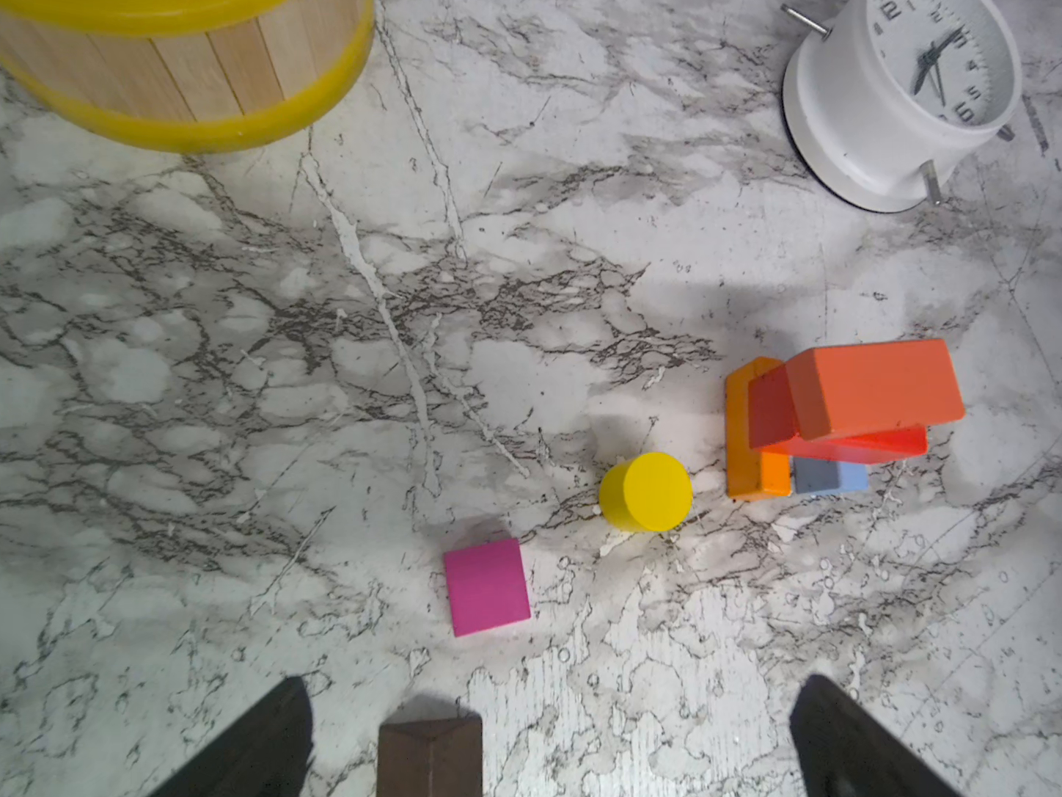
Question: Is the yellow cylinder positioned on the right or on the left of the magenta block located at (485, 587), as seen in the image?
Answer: right

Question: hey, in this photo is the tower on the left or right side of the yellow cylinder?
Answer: right

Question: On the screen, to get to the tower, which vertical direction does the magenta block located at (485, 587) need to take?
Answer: up

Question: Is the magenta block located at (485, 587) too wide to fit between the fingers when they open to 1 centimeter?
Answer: yes

